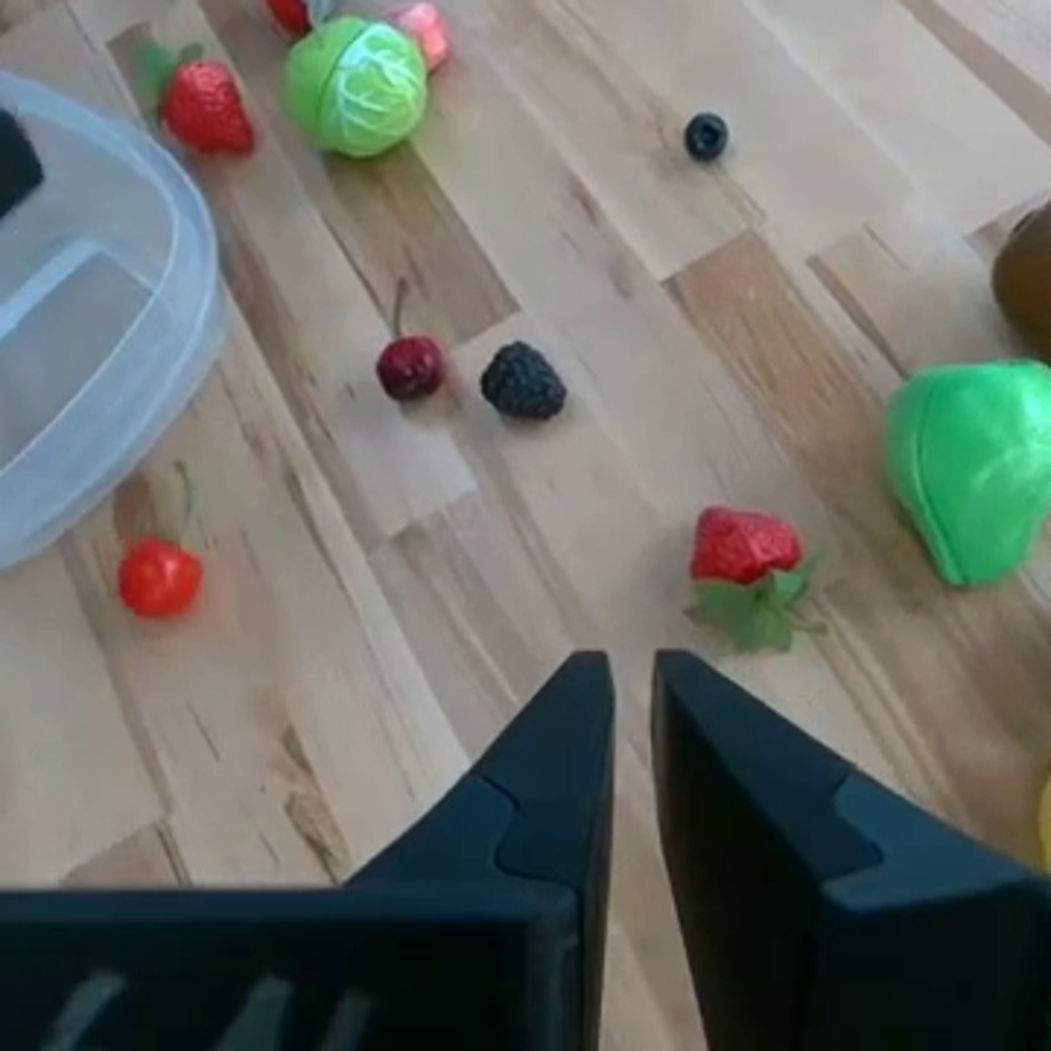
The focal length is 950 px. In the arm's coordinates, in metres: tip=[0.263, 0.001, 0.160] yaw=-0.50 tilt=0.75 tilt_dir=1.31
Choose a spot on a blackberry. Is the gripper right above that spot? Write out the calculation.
Blackberry: pixel (524, 380)
Going straight down, the gripper lands at: (714, 807)
Offset right in the picture: about -0.050 m
Offset up in the picture: about 0.130 m
Picture right, in the arm's axes = (cos(yaw), sin(yaw)) = (cos(-0.50), sin(-0.50)) = (0.878, -0.479)
Picture up, in the arm's axes = (-sin(yaw), cos(yaw)) = (0.479, 0.878)
Move = offset right * picture right + offset up * picture up = -0.050 * (0.878, -0.479) + 0.130 * (0.479, 0.878) = (0.018, 0.138) m
New position = tip + move = (0.263, 0.001) + (0.018, 0.138) = (0.281, 0.139) m
Distance to move = sqrt(0.018^2 + 0.138^2) = 0.139 m
Lined up (within 0.02 m)? 0.139 >= 0.02, so no
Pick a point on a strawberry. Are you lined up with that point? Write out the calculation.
Strawberry: pixel (745, 550)
Going straight down, the gripper lands at: (714, 807)
Offset right in the picture: about 0.014 m
Offset up in the picture: about 0.066 m
Picture right, in the arm's axes = (cos(yaw), sin(yaw)) = (cos(-0.50), sin(-0.50)) = (0.878, -0.479)
Picture up, in the arm's axes = (-sin(yaw), cos(yaw)) = (0.479, 0.878)
Move = offset right * picture right + offset up * picture up = 0.014 * (0.878, -0.479) + 0.066 * (0.479, 0.878) = (0.044, 0.051) m
New position = tip + move = (0.263, 0.001) + (0.044, 0.051) = (0.307, 0.052) m
Distance to move = sqrt(0.044^2 + 0.051^2) = 0.067 m
Lined up (within 0.02 m)? 0.067 >= 0.02, so no
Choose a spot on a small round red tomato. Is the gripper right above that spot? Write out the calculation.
Small round red tomato: pixel (159, 573)
Going straight down, the gripper lands at: (714, 807)
Offset right in the picture: about -0.170 m
Offset up in the picture: about 0.073 m
Picture right, in the arm's axes = (cos(yaw), sin(yaw)) = (cos(-0.50), sin(-0.50)) = (0.878, -0.479)
Picture up, in the arm's axes = (-sin(yaw), cos(yaw)) = (0.479, 0.878)
Move = offset right * picture right + offset up * picture up = -0.170 * (0.878, -0.479) + 0.073 * (0.479, 0.878) = (-0.114, 0.146) m
New position = tip + move = (0.263, 0.001) + (-0.114, 0.146) = (0.149, 0.147) m
Distance to move = sqrt((-0.114)^2 + 0.146^2) = 0.185 m
Lined up (within 0.02 m)? 0.185 >= 0.02, so no
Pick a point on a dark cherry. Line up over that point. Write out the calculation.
Dark cherry: pixel (410, 369)
Going straight down, the gripper lands at: (714, 807)
Offset right in the picture: about -0.090 m
Offset up in the picture: about 0.139 m
Picture right, in the arm's axes = (cos(yaw), sin(yaw)) = (cos(-0.50), sin(-0.50)) = (0.878, -0.479)
Picture up, in the arm's axes = (-sin(yaw), cos(yaw)) = (0.479, 0.878)
Move = offset right * picture right + offset up * picture up = -0.090 * (0.878, -0.479) + 0.139 * (0.479, 0.878) = (-0.012, 0.165) m
New position = tip + move = (0.263, 0.001) + (-0.012, 0.165) = (0.251, 0.166) m
Distance to move = sqrt((-0.012)^2 + 0.165^2) = 0.165 m
Lined up before the move (within 0.02 m)? 0.165 >= 0.02, so no
